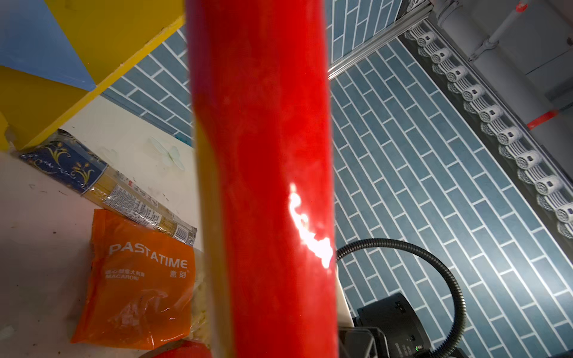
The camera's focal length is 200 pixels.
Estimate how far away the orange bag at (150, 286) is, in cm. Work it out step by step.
Physical span ≈ 14.4 cm
Opposite edges: (90, 276), (191, 294)
Span in pixels = √((191 - 90)² + (294 - 276)²) = 103 px
Distance = focal length × physical span / span in pixels = 200 × 14.4 / 103 = 28.0 cm
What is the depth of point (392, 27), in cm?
71.2
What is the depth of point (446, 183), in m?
0.63
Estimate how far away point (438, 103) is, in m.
0.66
